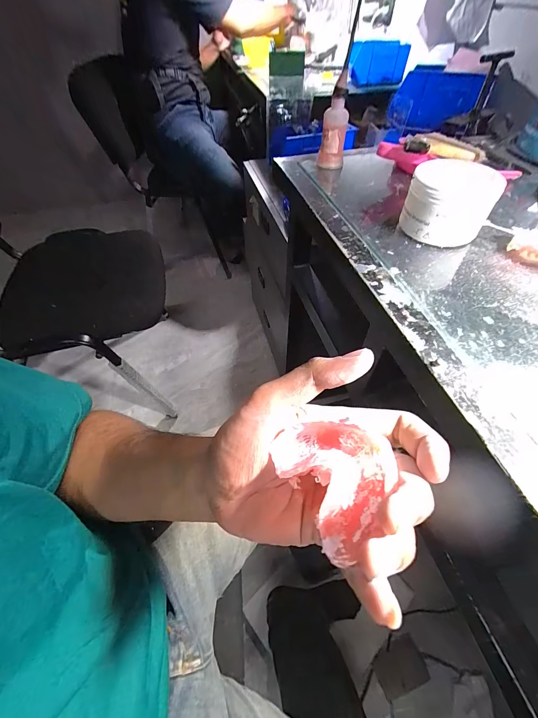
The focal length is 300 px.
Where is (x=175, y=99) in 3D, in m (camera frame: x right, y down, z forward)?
(-0.377, -1.045, 1.216)

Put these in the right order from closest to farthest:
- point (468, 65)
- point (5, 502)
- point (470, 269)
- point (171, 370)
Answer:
point (5, 502)
point (470, 269)
point (468, 65)
point (171, 370)

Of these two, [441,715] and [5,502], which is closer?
[5,502]

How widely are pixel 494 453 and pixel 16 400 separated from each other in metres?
0.36

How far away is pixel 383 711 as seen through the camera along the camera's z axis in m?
0.67

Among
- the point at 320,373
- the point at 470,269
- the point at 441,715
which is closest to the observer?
the point at 320,373

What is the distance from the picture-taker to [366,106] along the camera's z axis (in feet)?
2.90

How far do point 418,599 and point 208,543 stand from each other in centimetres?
71.6

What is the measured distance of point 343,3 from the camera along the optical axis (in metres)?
0.99

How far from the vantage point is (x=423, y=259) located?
34.0cm

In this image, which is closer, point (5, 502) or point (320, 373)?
point (320, 373)

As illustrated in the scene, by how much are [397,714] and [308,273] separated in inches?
38.50

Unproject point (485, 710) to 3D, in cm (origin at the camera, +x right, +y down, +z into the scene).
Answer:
(46.8, 75.8, 65.2)

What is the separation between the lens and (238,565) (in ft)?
1.38

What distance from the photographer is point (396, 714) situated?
2.192ft

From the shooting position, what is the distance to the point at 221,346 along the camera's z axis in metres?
1.31

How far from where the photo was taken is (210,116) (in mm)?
1477

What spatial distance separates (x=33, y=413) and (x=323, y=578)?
0.80 m

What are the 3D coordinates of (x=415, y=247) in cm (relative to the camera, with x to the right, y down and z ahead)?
(17.2, -13.0, 35.4)

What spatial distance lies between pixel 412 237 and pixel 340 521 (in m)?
0.34

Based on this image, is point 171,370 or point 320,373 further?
point 171,370

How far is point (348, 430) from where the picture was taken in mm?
167

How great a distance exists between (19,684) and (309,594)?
2.239ft
